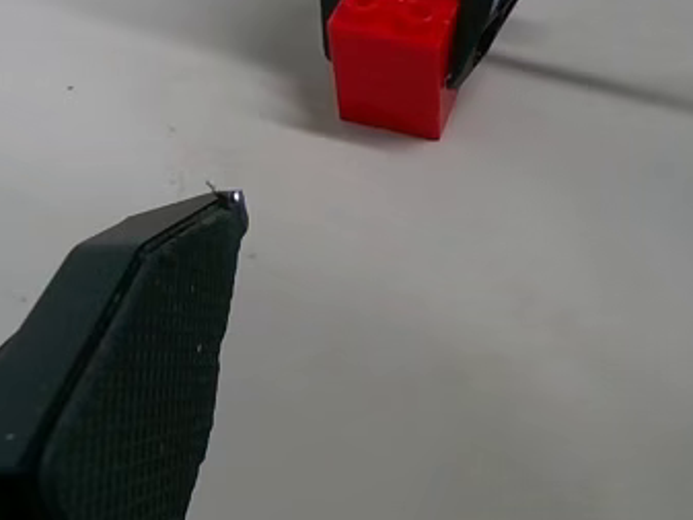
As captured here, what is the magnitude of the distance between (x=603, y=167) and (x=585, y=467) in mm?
91

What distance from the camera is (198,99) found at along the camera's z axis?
0.248 m

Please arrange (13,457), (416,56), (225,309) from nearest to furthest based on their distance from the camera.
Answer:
(13,457) < (225,309) < (416,56)

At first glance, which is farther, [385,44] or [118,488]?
[385,44]

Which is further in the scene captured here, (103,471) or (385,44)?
(385,44)

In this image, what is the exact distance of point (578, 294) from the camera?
0.647 ft

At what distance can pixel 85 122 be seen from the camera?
0.246m

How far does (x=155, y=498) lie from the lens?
78 mm

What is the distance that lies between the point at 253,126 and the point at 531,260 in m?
0.091

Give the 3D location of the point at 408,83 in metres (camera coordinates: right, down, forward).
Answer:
(0.017, -0.048, 0.215)

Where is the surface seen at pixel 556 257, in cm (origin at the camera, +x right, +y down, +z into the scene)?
(5.4, 0.0, 20.5)

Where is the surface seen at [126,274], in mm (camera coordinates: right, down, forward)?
(-19, 1, 76)

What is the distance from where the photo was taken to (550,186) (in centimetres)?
22.0

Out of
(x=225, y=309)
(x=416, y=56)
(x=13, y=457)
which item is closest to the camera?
(x=13, y=457)

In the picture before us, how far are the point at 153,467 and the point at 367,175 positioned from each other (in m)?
0.158

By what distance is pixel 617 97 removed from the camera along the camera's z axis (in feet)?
0.784

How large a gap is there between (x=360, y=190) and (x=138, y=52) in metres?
0.093

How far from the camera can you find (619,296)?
7.69 inches

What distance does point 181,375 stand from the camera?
0.084 metres

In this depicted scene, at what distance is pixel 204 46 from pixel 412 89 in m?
0.081

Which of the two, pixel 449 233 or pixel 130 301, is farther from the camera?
pixel 449 233

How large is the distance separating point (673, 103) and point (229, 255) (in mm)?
184

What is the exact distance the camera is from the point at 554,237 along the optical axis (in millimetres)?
209
